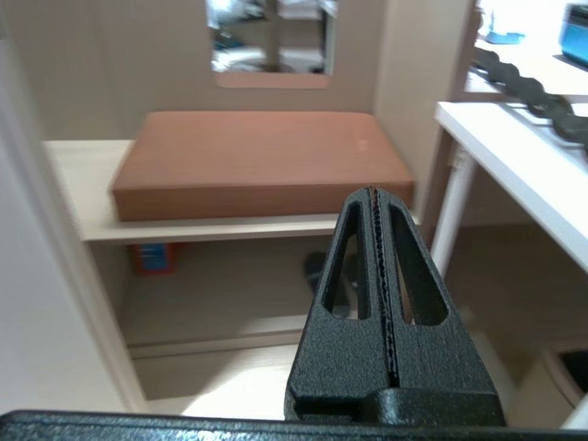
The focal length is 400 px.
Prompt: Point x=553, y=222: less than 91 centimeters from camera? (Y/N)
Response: Y

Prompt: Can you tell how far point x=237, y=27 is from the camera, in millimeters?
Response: It's about 1140 millimeters away.

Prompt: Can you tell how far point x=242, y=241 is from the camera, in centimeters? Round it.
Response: Roughly 142 centimeters.

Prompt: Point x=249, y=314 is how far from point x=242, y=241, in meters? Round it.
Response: Somewhere around 0.31 meters.

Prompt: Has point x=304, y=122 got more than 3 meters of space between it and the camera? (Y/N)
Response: N

